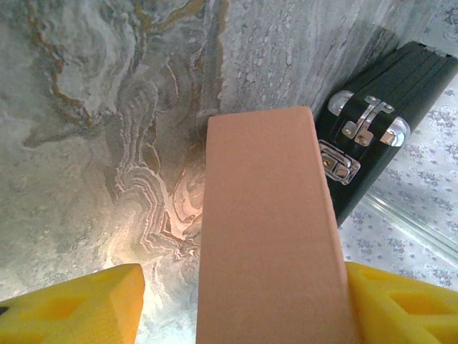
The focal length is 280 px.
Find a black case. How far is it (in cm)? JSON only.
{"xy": [368, 120], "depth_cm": 20.4}
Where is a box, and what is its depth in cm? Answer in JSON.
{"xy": [274, 284], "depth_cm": 7.5}
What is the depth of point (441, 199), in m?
0.672
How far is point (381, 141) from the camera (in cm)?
20.4
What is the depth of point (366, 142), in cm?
21.1
